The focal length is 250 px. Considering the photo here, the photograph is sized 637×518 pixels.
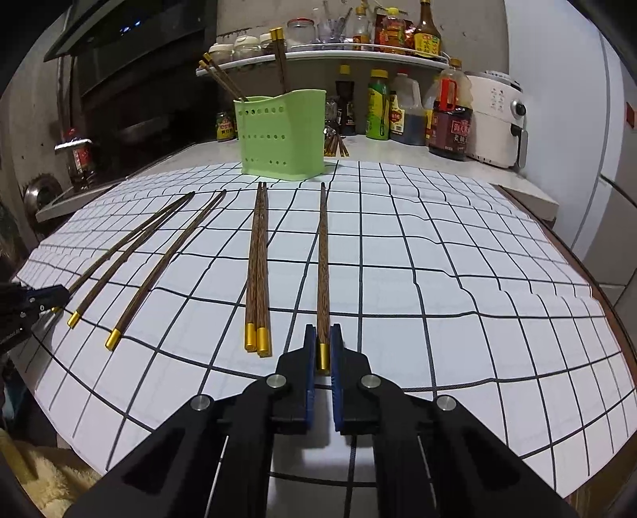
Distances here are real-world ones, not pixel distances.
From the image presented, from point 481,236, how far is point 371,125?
24.21 inches

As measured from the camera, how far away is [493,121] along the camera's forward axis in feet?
1.535

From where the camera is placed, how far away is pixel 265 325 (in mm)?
137

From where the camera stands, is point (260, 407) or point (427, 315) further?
point (427, 315)

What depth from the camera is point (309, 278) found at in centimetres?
17.4

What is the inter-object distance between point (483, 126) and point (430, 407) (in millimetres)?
763

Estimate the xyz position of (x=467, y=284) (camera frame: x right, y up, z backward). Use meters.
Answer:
(0.113, -0.010, -0.165)

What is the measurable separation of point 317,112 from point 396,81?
515mm

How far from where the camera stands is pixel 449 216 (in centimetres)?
25.6

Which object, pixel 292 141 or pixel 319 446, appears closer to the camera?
pixel 319 446

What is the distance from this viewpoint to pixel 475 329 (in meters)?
0.131

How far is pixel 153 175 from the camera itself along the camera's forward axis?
47.6cm

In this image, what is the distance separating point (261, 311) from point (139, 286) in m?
0.121

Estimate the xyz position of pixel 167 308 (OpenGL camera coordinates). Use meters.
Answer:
(-0.111, -0.026, -0.149)

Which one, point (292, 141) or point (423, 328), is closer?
point (423, 328)

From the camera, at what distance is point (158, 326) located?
13.6 cm

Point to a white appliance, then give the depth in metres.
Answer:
(496,120), 0.460 metres

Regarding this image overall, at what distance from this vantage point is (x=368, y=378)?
0.257ft
